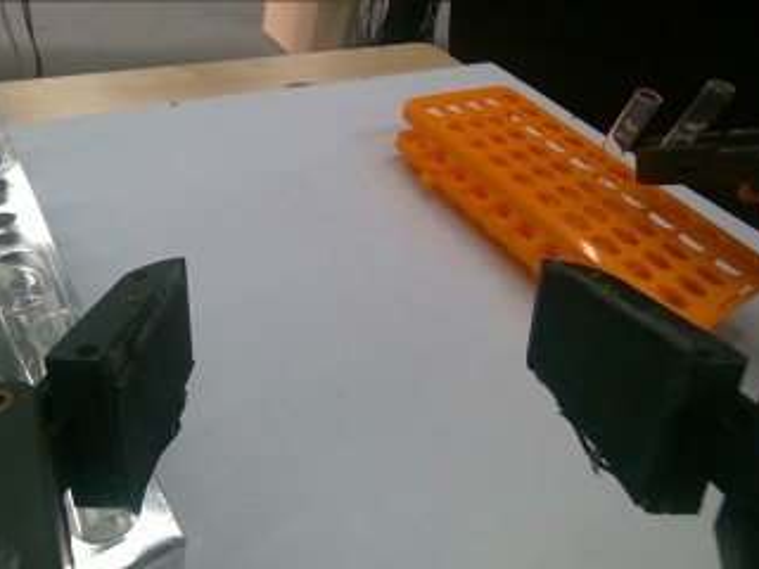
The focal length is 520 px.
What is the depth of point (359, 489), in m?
0.226
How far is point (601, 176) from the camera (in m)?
0.359
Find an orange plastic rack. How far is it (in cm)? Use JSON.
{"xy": [537, 183], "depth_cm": 33.8}
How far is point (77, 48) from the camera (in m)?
1.778
